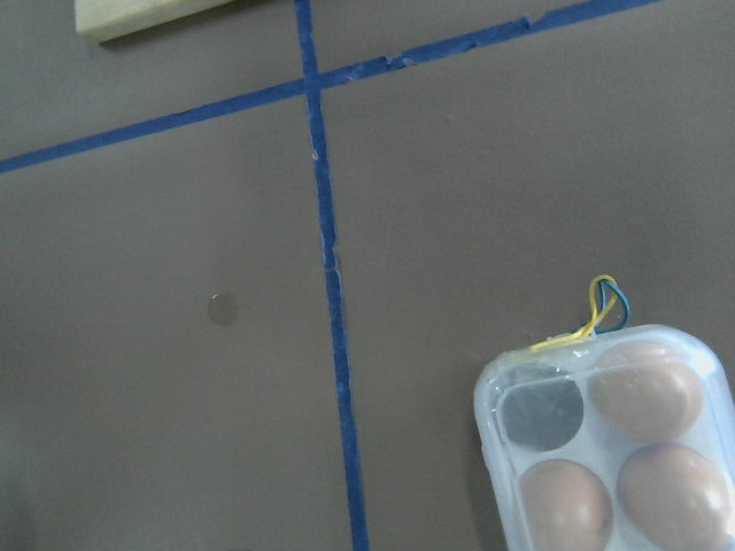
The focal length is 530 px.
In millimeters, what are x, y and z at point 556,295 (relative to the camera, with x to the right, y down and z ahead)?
(100, 12, 284)

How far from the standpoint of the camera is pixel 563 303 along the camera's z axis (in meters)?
0.282

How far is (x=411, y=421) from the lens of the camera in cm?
30.5

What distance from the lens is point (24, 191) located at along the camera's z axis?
0.404 meters

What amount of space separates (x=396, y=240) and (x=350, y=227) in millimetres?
30

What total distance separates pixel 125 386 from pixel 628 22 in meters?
0.384

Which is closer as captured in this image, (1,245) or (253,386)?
(253,386)

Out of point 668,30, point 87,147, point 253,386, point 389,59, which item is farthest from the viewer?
point 87,147

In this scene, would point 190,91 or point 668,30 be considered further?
point 190,91

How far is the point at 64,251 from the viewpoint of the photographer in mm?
391

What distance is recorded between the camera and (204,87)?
35.6 cm

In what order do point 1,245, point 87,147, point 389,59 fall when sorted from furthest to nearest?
point 1,245 → point 87,147 → point 389,59

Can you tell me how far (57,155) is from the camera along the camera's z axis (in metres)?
0.395

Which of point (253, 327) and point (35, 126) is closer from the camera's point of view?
point (253, 327)

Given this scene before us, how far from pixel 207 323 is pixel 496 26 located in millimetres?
253

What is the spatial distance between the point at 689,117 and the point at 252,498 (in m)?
0.331

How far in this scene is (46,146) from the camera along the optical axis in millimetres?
399

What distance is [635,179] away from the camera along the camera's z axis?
0.900 ft

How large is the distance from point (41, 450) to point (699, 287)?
17.60 inches

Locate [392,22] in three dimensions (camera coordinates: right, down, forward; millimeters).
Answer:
(14, -151, 318)

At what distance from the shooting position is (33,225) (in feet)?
1.314

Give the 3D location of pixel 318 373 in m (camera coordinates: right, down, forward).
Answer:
(-0.031, 0.061, 0.324)

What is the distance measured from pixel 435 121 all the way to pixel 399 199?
0.049 metres
